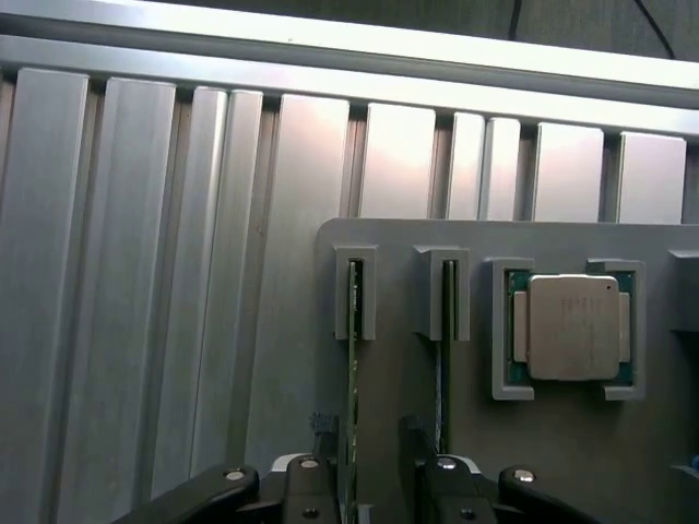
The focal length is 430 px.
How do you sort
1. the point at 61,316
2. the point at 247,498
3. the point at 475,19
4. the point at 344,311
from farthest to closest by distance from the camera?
the point at 475,19 → the point at 61,316 → the point at 344,311 → the point at 247,498

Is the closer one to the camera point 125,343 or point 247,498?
point 247,498

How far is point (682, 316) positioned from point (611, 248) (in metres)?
0.042

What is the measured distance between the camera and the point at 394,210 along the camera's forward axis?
195mm

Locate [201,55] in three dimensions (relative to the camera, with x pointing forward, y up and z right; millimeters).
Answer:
(197, 98, -68)

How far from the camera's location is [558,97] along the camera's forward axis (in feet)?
0.658

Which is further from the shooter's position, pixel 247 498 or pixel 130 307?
pixel 130 307

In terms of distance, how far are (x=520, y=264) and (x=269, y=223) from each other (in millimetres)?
110

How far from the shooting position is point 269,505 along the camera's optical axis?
88mm

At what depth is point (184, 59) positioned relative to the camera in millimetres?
195

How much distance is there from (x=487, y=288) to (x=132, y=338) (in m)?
0.157

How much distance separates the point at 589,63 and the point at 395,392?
0.582 ft

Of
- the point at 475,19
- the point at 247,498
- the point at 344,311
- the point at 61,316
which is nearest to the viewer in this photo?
the point at 247,498

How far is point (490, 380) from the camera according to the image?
179 millimetres

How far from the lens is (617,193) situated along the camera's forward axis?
200mm

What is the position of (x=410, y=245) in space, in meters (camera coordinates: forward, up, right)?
(0.188, 0.010, 0.027)

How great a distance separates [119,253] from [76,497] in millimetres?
109

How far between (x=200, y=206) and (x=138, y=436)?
4.15 inches

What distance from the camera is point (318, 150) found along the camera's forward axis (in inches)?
7.70

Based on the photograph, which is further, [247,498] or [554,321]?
[554,321]

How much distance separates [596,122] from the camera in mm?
201

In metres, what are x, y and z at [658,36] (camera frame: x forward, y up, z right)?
(1.109, 0.601, 0.806)

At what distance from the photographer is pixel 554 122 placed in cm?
20.0
